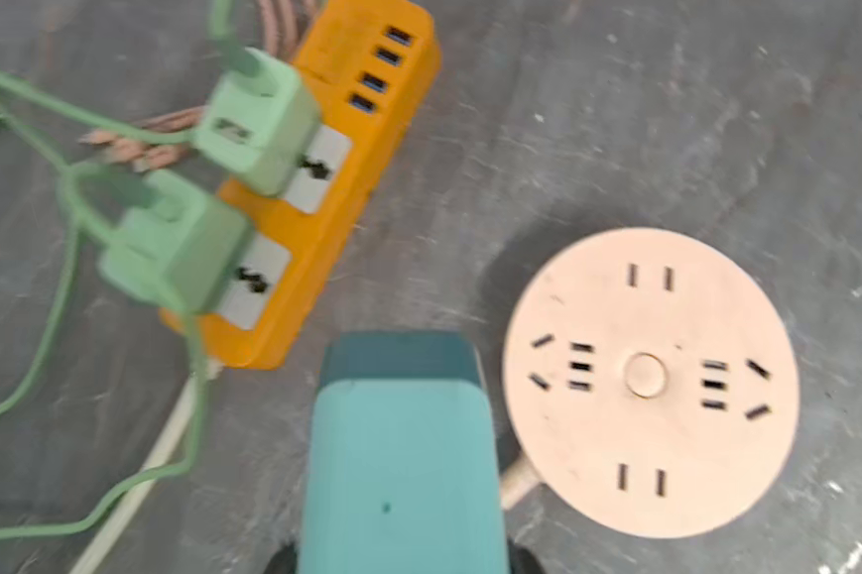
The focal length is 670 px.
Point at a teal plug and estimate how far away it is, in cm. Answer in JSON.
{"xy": [256, 128], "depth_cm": 23.2}
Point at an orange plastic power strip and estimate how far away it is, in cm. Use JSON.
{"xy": [368, 54], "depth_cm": 28.1}
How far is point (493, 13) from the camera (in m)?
0.31
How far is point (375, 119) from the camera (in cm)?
27.5
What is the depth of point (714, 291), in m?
0.24
